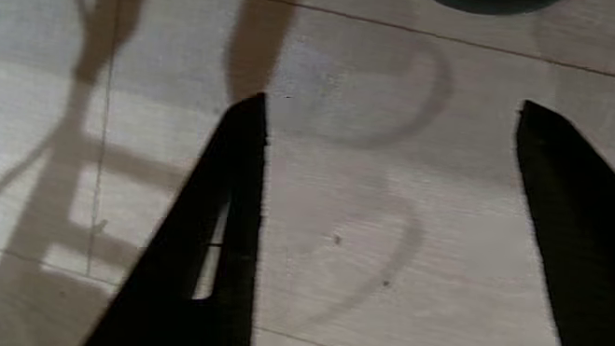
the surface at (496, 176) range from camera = 32.1 centimetres
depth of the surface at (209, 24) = 33.2 centimetres
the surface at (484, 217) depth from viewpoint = 32.8 centimetres
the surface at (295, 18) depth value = 32.1 centimetres
